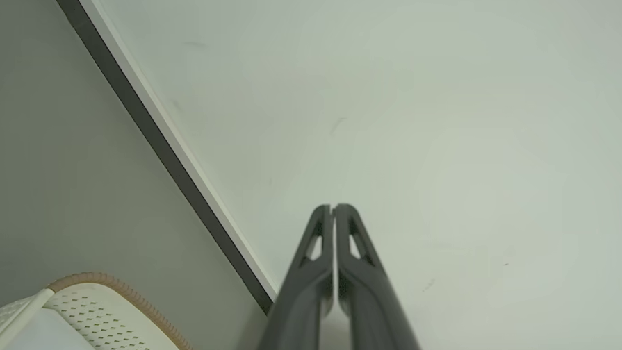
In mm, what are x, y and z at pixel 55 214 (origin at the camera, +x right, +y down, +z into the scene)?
(-366, 58, 491)

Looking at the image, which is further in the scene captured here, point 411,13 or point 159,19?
point 159,19

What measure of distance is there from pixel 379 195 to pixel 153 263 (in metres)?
0.440

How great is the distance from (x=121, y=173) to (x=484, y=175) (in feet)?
2.129

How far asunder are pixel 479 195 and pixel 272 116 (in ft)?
1.353

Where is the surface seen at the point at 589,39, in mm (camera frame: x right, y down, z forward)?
(405, -198, 468)

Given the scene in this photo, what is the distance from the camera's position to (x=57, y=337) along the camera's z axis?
15.41 inches

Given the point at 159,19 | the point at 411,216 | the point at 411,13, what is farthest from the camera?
the point at 411,216

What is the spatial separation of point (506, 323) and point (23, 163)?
981 mm

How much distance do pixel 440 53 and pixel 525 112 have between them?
0.566ft

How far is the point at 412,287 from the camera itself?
29.94 inches

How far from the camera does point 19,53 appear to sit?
0.503m

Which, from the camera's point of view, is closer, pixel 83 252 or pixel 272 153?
pixel 83 252

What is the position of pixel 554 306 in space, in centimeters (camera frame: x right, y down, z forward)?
(54.6, 29.5, 71.2)

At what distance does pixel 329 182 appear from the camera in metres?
0.664

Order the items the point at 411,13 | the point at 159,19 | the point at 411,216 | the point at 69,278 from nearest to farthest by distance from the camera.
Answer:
the point at 69,278
the point at 411,13
the point at 159,19
the point at 411,216

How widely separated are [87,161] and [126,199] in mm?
88

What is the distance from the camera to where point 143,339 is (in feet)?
1.427

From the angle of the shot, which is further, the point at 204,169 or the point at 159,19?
the point at 204,169

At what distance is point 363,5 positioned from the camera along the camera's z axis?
0.506 m

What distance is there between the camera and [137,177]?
0.643 meters

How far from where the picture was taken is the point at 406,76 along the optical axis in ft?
1.784

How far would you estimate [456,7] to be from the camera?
1.591ft
